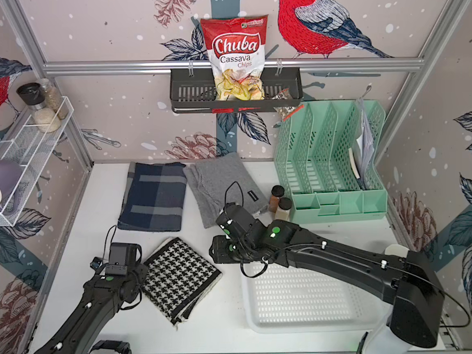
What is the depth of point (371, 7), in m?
0.851
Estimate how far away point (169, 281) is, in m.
0.862
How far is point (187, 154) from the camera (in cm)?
126.4
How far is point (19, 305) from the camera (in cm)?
85.6
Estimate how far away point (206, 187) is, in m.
1.077
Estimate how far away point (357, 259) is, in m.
0.490
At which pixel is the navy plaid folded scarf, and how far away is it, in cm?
(154, 196), 109.9 cm
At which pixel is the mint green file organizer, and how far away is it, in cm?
(327, 163), 118.3 cm
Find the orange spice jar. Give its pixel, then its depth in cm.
(277, 191), 102.7 cm
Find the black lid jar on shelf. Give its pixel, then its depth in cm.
(31, 93), 79.4 cm
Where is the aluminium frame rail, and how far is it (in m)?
(271, 67), 0.951 m
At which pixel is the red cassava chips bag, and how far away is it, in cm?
(236, 46), 81.9 cm
